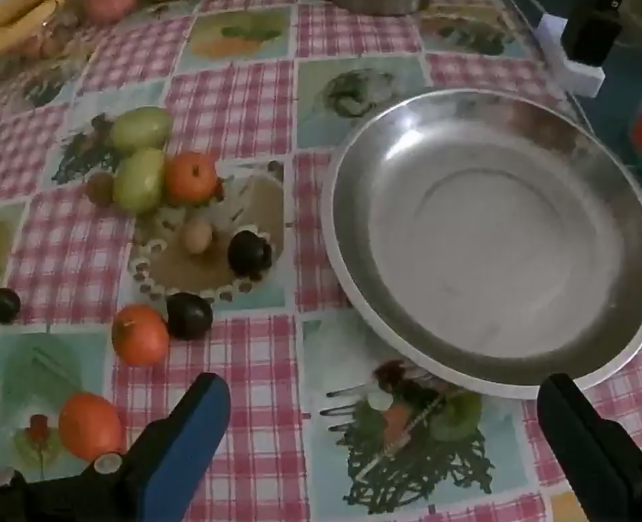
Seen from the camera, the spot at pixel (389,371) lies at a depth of 22.5 centimetres.
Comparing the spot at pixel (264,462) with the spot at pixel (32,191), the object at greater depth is the spot at pixel (32,191).
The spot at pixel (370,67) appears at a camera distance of 35.0 centimetres.
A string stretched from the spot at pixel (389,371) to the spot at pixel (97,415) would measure 17.0 centimetres.
